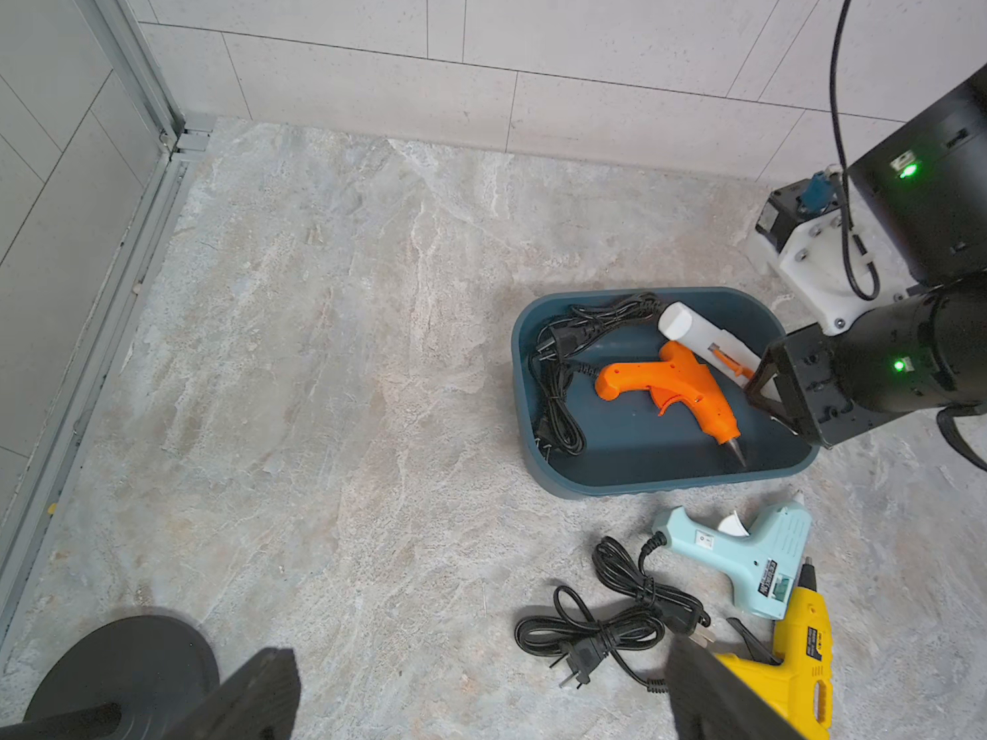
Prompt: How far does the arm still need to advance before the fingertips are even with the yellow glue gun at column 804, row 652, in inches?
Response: 6.0 in.

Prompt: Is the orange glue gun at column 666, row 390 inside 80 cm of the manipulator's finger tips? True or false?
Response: True.

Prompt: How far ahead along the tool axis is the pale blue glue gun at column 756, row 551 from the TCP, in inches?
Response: 7.9 in.

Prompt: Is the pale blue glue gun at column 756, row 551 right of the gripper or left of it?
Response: Right.

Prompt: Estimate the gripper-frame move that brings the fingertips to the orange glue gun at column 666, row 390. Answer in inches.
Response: Right 6.5 in, down 3.2 in, forward 12.0 in.

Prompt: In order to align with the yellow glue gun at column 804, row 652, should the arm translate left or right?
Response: Right.

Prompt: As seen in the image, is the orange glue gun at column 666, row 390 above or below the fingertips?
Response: Above.

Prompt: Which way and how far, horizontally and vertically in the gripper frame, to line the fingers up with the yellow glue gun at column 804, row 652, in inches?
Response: Right 9.2 in, down 8.1 in.

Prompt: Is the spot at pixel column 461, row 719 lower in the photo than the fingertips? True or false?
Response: True.

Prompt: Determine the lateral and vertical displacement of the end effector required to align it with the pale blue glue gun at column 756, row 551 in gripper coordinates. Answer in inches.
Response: Right 8.4 in, down 6.4 in.

